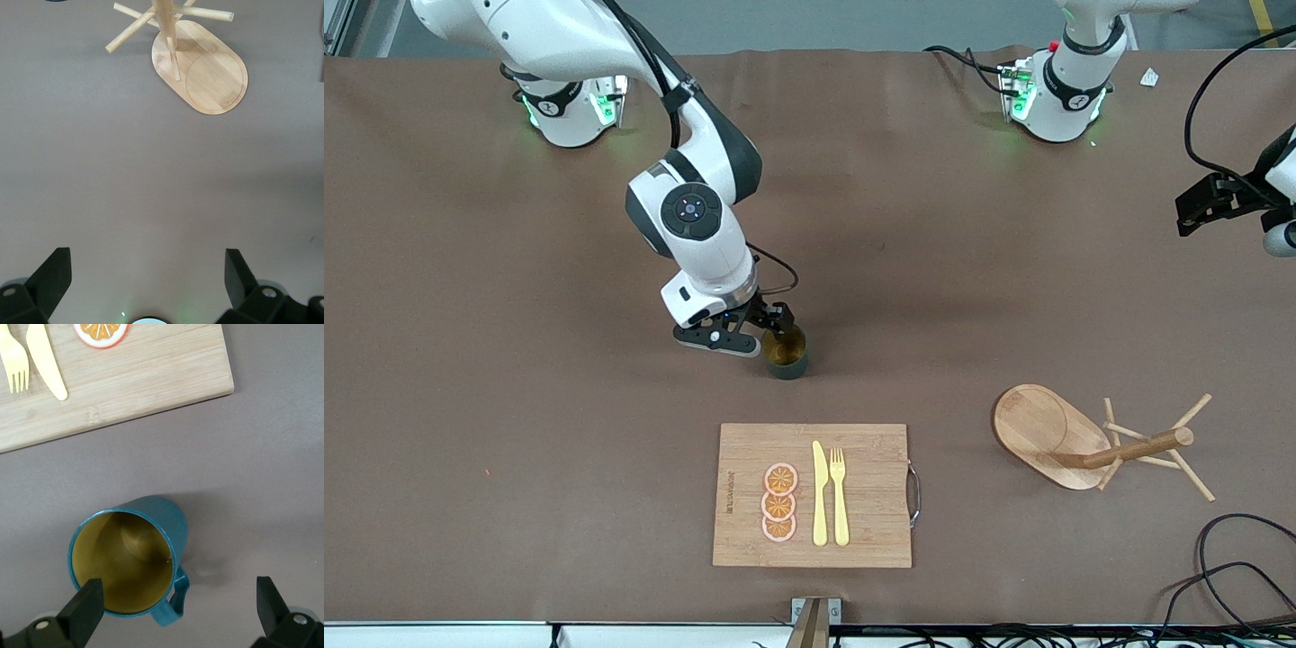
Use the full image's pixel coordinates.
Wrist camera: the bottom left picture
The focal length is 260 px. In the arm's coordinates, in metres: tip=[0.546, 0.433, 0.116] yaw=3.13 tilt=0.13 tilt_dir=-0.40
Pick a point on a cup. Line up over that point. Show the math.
Cup: pixel (125, 560)
Spot straight below the gripper: (199, 535)
Gap right in the image ≈ -0.072 m
Gap up in the image ≈ -0.020 m
Image right, in the arm's axes = (cos(yaw), sin(yaw)) = (cos(3.13), sin(3.13)) = (-1.000, 0.012)
Image up, in the arm's axes = (-sin(yaw), cos(yaw)) = (-0.012, -1.000)
Move = gap right * image right + gap up * image up = -0.072 * (-1.000, 0.012) + (-0.020) * (-0.012, -1.000) = (0.072, 0.019) m
New position = tip + move = (0.546, 0.433) + (0.072, 0.019) = (0.618, 0.452) m
Distance to move = sqrt(0.072^2 + 0.019^2) = 0.074 m
Lined up before moving (within 0.02 m)? 0.074 >= 0.02, so no
